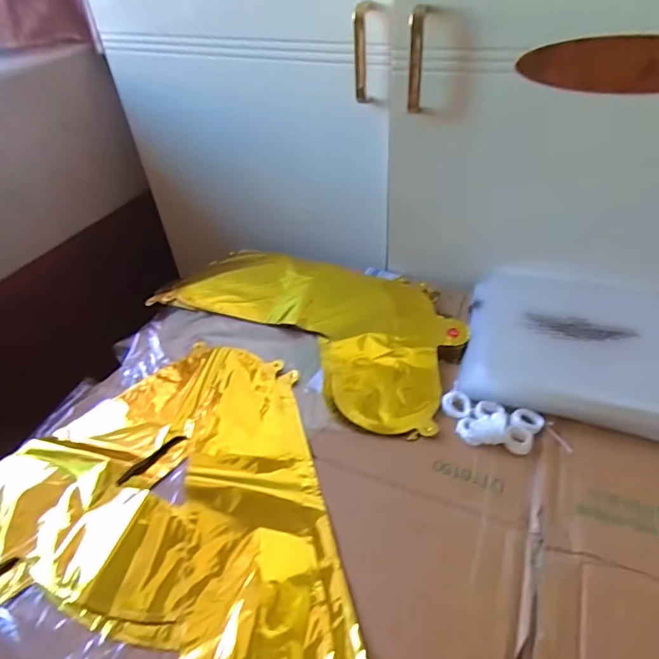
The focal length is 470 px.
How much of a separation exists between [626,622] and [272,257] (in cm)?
58.2

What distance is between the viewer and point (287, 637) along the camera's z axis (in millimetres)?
343

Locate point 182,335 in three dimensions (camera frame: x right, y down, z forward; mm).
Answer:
(-193, 8, 620)

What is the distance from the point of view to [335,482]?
0.43 m

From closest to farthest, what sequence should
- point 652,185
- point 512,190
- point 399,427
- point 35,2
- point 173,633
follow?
point 173,633 < point 399,427 < point 652,185 < point 512,190 < point 35,2

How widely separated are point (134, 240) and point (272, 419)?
81.7 centimetres

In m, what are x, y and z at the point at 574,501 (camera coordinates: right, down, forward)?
(0.214, 0.150, 0.413)

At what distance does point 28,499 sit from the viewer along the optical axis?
0.46 metres

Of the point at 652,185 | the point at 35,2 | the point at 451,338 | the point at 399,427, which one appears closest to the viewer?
the point at 399,427

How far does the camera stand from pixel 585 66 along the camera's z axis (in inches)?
18.72

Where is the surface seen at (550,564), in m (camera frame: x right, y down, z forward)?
(0.175, 0.187, 0.375)

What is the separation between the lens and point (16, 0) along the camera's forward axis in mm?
885

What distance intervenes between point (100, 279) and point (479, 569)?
3.246 feet

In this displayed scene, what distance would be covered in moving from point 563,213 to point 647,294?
0.17 metres

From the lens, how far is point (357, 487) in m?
0.42

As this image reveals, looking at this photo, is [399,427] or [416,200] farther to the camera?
[416,200]

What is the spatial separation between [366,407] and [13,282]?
2.400ft

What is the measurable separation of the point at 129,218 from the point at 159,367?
0.67 metres

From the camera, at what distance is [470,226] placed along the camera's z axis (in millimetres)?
727

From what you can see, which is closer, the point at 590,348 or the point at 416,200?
the point at 590,348

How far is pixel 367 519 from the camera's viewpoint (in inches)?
15.94

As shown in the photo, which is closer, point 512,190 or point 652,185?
point 652,185

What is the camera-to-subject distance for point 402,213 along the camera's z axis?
723 millimetres
